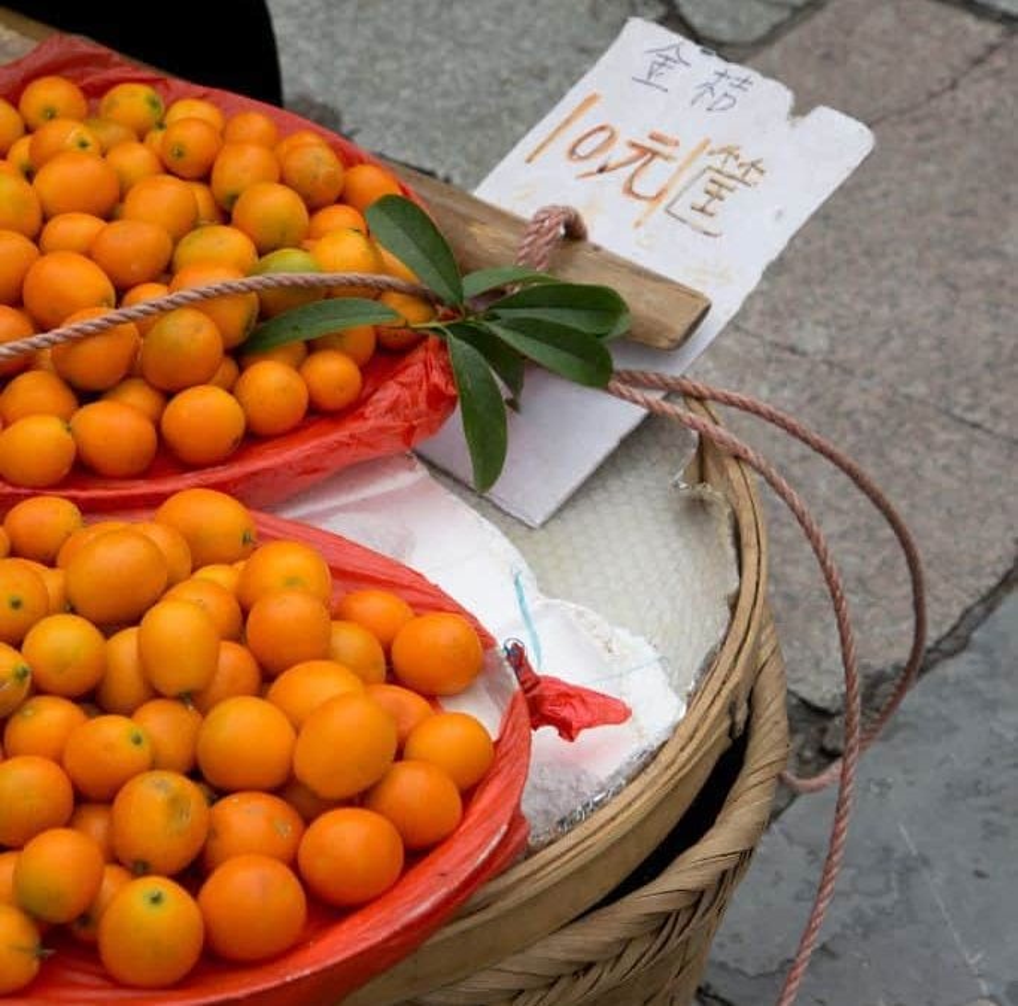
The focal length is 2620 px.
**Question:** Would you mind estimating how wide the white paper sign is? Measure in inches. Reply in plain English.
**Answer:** About 4.4 inches, judging by the image.

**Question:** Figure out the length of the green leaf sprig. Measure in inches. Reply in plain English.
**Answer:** Around 4.8 inches long.

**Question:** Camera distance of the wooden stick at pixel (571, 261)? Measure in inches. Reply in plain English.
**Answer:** I'd estimate 38.9 inches.

